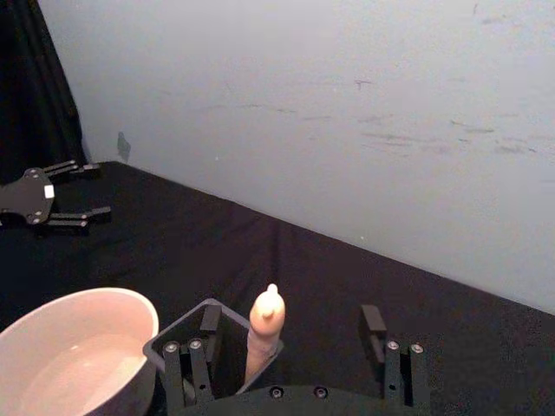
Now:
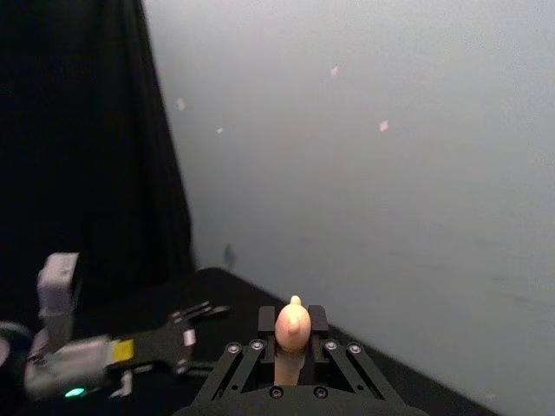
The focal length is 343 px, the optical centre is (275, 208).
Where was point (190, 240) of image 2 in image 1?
[79, 135]
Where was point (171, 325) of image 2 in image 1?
[26, 180]
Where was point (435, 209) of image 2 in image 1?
[320, 53]
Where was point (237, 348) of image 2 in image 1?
on the gripper
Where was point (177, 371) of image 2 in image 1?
[32, 222]
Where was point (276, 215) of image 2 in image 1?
[166, 88]
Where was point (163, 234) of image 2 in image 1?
[43, 126]
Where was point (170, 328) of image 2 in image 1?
[25, 183]
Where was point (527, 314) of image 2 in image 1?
[395, 152]
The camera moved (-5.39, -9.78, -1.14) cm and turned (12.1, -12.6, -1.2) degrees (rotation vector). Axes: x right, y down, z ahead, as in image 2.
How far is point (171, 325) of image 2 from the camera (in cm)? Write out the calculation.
Match in image 1: (26, 180)
Lens distortion: small
With the camera's turn undone = (26, 180) rotated by (-12.1, 12.6, 1.2) degrees = (126, 248)
Parallax in y = 248 - 325 = -77 px
Pixels from centre = 248 - 208 = 40 px
Depth = (focal length × move down - pixels from centre × move ahead) / parallax = (343 × (-9.78) - 40 × (-1.14)) / (-77) = (-3354.54 - (-45.6)) / (-77) = -3308.94 / (-77) = 43.0 cm
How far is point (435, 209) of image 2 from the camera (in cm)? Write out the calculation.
Match in image 1: (320, 53)
Lens distortion: small
With the camera's turn undone = (320, 53) rotated by (-12.1, 12.6, 1.2) degrees = (397, 130)
Parallax in y = 130 - 209 = -79 px
Pixels from centre = 130 - 208 = -78 px
Depth = (focal length × move down - pixels from centre × move ahead) / parallax = (343 × (-9.78) - (-78) × (-1.14)) / (-79) = (-3354.54 - 88.92) / (-79) = -3443.46 / (-79) = 43.6 cm
